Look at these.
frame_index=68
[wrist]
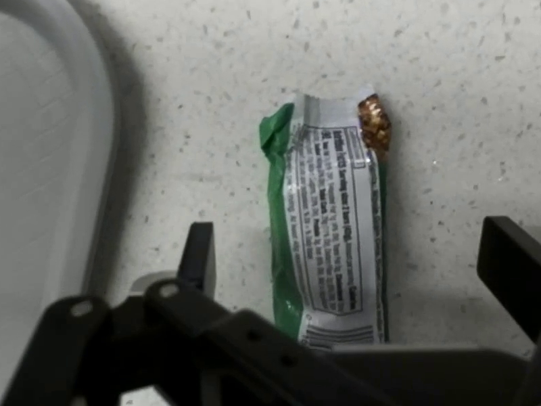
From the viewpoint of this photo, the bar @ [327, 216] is 0.168 m away.
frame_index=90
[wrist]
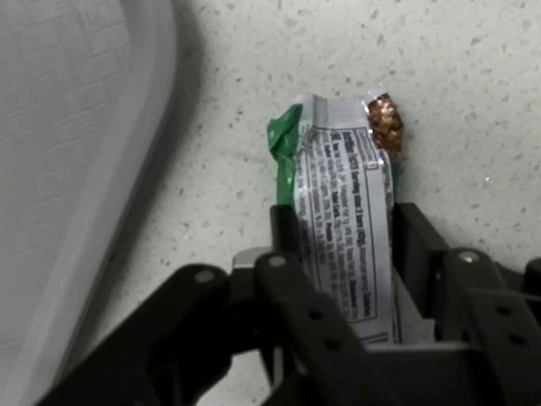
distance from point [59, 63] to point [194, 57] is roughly 0.050 m
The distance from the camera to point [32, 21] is 0.173 m.
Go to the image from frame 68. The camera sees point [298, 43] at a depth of 0.179 m.
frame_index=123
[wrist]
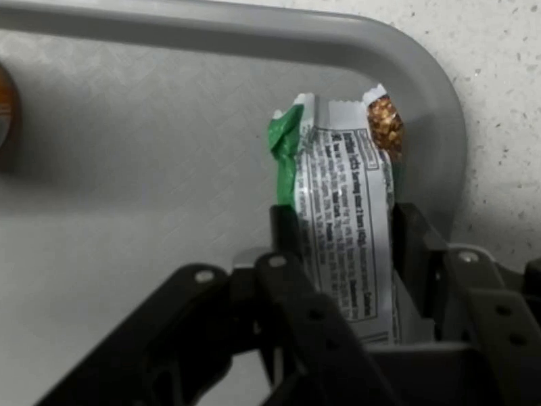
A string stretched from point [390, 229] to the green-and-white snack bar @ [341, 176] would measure 0.024 m.
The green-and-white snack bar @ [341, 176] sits 0.161 m from the camera.
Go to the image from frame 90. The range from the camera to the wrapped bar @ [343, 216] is 0.161 m.
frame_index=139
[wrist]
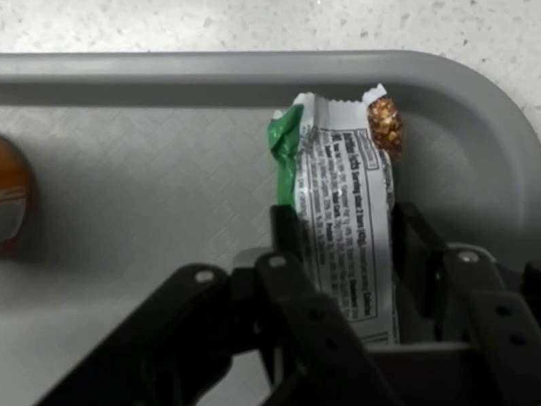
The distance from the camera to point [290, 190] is 0.168 m.
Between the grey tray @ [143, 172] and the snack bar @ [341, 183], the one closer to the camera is the snack bar.
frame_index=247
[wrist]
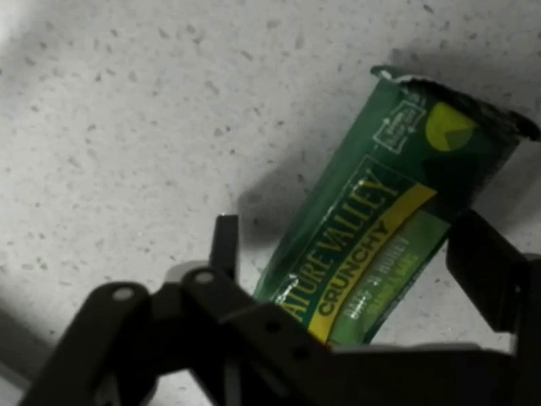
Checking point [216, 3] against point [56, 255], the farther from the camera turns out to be point [56, 255].
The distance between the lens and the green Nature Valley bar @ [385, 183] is 0.140 m.
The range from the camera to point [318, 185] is 0.157 m.
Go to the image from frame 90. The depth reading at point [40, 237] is 0.191 m.
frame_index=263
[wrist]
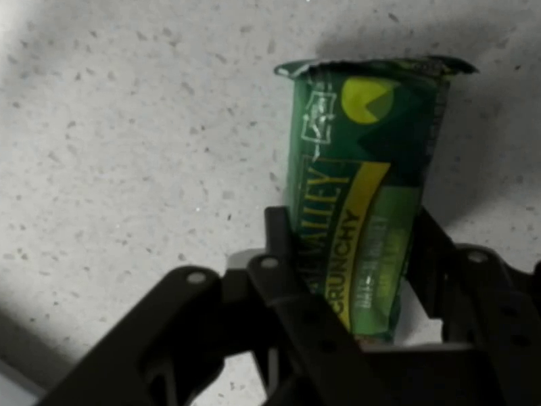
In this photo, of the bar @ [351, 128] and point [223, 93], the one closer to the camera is the bar @ [351, 128].
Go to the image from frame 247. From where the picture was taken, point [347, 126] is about 0.156 m away.
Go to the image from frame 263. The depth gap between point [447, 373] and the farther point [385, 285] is 0.063 m.
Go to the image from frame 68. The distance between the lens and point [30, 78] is 0.183 m.
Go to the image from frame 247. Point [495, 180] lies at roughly 0.165 m from the camera.
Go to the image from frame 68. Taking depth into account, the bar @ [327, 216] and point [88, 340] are 0.093 m apart.
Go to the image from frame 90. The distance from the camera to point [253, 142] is 0.183 m.
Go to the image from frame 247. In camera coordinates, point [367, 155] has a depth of 0.138 m.
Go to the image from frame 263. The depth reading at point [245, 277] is 0.128 m.
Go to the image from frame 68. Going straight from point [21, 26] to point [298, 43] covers 0.103 m.
